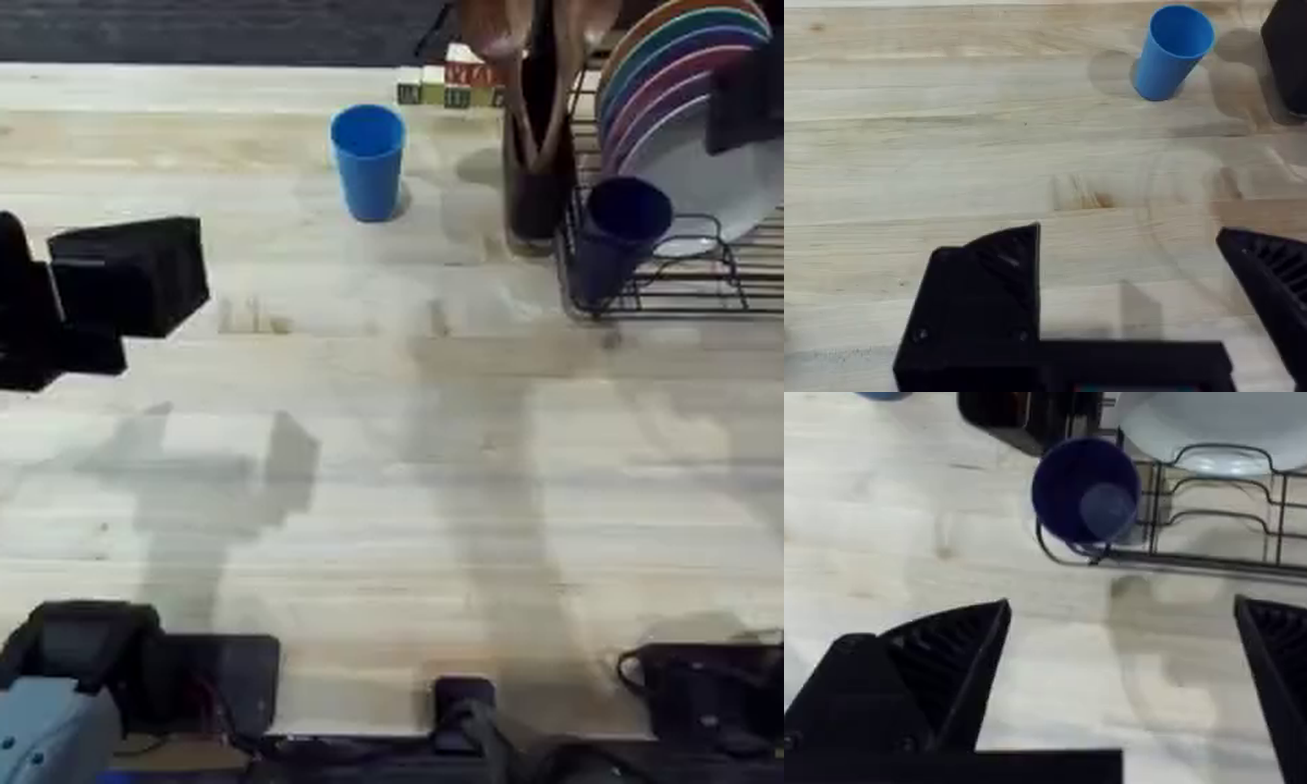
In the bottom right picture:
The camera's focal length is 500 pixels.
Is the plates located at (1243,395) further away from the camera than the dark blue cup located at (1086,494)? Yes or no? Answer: no
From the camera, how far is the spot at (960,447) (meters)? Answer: It's about 0.487 m away.
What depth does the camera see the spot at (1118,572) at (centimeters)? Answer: The depth is 45.6 cm.
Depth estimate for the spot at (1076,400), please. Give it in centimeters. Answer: I'd estimate 42.1 cm.
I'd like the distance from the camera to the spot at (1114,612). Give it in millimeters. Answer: I'd say 457 mm.
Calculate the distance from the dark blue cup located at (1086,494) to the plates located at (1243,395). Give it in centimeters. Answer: Estimated: 15.3 cm.
